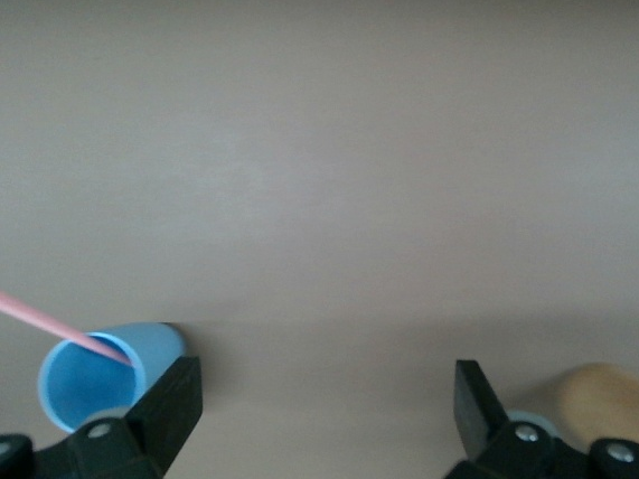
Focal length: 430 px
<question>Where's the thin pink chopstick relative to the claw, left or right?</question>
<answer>Left</answer>
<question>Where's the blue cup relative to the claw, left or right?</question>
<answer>Left</answer>
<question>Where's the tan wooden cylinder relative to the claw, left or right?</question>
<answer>Right</answer>
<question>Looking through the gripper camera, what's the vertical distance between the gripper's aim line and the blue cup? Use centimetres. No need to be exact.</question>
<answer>10 centimeters down</answer>
